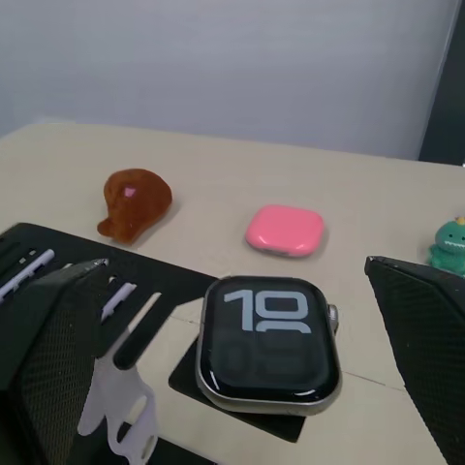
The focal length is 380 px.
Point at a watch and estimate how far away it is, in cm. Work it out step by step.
Location: (267, 353)
Edge pixels: (198, 341), (335, 349)
Size in pixels = sqrt((335 - 198)^2 + (349 - 341)^2) = 137 px
Physical size ≈ 3.6 cm
Depth = focal length * physical size / size in pixels = 380 * 3.6 / 137 = 10.0 cm
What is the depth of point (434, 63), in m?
0.635
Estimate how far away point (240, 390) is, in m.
0.092
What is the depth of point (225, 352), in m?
0.101
